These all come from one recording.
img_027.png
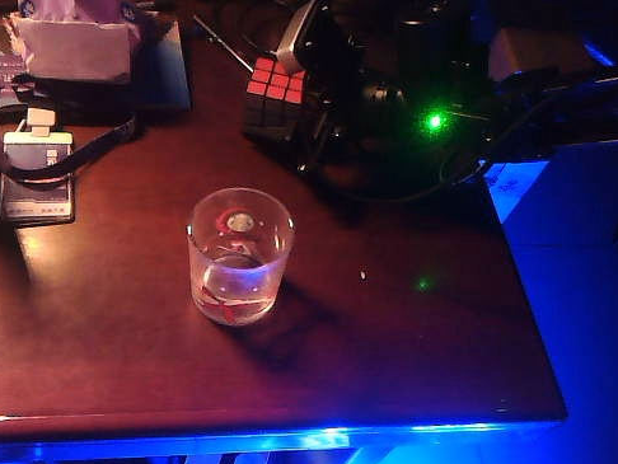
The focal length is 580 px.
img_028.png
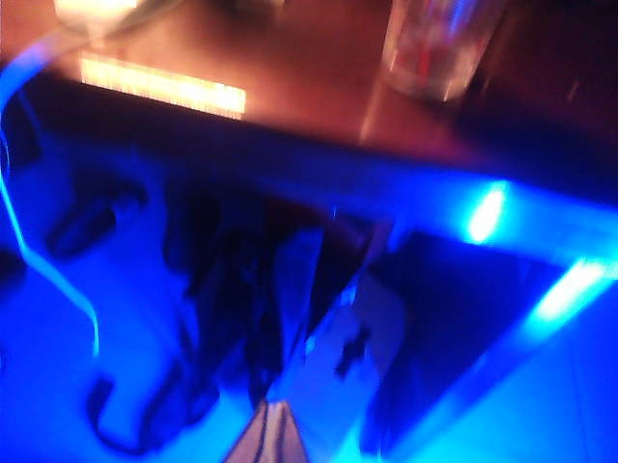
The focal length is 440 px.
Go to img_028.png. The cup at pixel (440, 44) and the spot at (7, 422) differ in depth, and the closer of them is the cup at pixel (440, 44).
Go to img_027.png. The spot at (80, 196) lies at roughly 53.5 centimetres from the camera.
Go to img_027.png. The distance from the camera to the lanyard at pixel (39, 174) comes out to 52.9 centimetres.
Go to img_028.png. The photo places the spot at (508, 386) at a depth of 103.6 centimetres.
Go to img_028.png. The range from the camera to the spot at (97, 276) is 109.2 centimetres.
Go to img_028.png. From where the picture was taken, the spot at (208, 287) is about 110.1 centimetres away.
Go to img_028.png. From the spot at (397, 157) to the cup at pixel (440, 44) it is 9.4 centimetres.
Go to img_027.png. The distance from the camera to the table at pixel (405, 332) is 50.9 centimetres.
